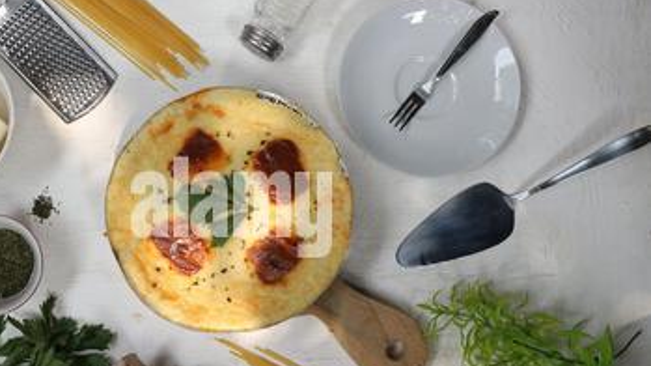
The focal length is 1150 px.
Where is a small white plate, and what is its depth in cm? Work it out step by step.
Location: (454, 101)
Endpoints: (353, 36), (506, 139)
Size in pixels = √((506 - 353)² + (139 - 36)²) = 184 px
Physical size ≈ 14.2 cm
Depth = focal length · physical size / size in pixels = 1150 · 14.2 / 184 = 88.8 cm
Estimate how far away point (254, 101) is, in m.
0.867
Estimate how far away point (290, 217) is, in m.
0.867
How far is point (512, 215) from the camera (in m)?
0.894
